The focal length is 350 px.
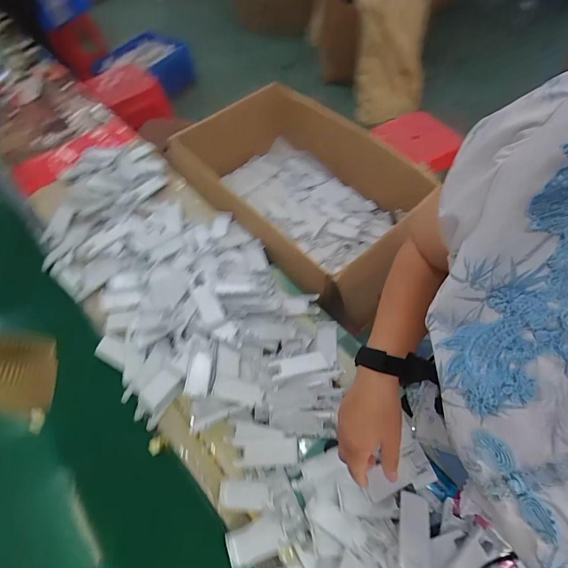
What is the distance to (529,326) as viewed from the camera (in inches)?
8.81

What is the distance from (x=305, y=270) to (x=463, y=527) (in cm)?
45.5

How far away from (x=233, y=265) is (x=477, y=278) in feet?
1.691

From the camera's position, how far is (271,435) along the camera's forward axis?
0.561 meters

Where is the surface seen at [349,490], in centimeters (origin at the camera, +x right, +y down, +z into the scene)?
(9.5, 29.9, 51.3)

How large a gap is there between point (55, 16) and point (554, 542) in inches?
102.02

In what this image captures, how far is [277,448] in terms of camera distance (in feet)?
1.814

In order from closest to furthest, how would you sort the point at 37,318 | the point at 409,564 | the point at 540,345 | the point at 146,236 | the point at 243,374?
the point at 540,345 → the point at 409,564 → the point at 243,374 → the point at 146,236 → the point at 37,318

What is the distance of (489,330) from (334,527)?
0.389 m

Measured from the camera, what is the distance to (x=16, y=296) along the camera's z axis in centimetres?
106.3

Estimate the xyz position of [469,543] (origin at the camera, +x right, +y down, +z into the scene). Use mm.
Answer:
(249, 349, 477)

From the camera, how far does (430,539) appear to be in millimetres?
482

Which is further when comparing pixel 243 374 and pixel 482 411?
pixel 243 374

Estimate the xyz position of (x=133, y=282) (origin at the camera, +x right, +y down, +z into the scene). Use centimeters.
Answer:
(-30.5, -0.4, 71.7)

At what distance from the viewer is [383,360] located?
1.283ft

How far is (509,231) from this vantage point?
219mm

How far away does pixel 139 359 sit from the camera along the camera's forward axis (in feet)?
2.082

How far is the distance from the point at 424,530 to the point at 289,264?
0.469 metres

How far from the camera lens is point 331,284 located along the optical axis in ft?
2.137

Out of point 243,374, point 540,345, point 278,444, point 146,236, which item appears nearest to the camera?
point 540,345

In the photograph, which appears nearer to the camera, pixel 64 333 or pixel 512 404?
pixel 512 404

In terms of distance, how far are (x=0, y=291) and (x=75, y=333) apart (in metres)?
0.239

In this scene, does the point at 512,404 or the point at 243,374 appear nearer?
the point at 512,404
